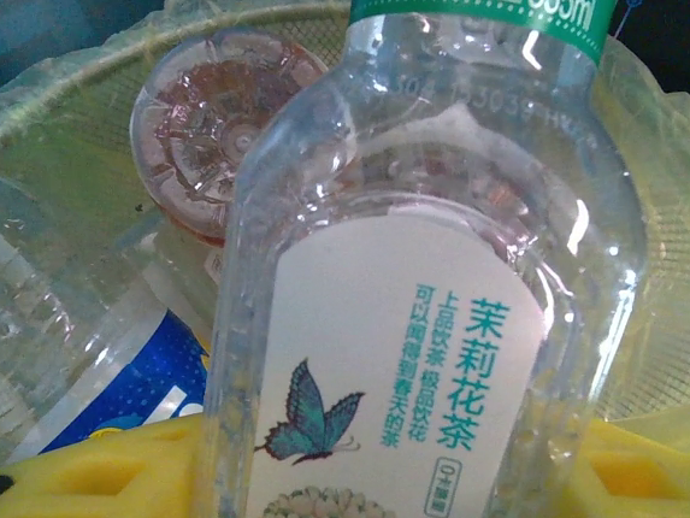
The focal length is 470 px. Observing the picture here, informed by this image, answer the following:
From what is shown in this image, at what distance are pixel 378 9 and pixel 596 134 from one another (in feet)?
0.122

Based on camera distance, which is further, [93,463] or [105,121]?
[105,121]

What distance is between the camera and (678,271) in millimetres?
157

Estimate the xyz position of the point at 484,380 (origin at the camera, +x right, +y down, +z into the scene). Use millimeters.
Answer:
(17, 15, 58)

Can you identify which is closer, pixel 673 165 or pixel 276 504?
pixel 276 504

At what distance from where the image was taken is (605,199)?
0.065 m

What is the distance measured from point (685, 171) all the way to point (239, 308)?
160 millimetres

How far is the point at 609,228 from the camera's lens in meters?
0.065

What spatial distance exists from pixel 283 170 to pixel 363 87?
0.017m

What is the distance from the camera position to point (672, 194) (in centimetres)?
15.7

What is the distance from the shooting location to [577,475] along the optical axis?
2.51 inches

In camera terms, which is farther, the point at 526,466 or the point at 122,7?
the point at 122,7

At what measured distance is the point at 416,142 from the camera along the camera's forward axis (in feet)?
0.205

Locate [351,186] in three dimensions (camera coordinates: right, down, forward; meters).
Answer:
(0.001, -0.010, 0.061)

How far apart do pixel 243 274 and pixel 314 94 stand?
30mm

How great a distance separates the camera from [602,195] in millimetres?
65

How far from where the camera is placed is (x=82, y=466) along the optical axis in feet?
0.224
